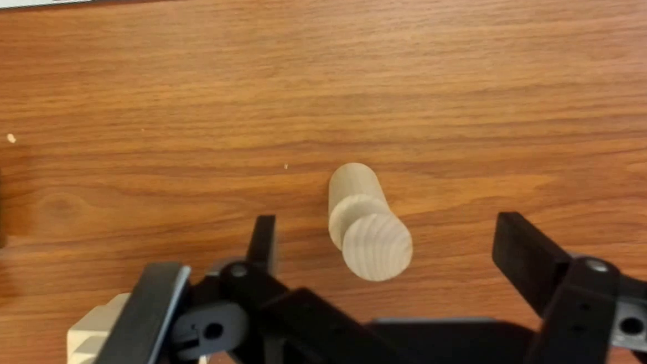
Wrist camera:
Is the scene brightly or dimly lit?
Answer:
The scene is brightly lit.
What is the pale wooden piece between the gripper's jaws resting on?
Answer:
It is resting on a brown wood-grain surface.
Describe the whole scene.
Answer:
A robot gripper with dark, open jaws is seen over a brown surface with a wood grain. A pale wooden piece with a rounded end stands between the jaws, and part of a cream-coloured object shows at the lower left.
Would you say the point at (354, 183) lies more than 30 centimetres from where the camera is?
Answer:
nope
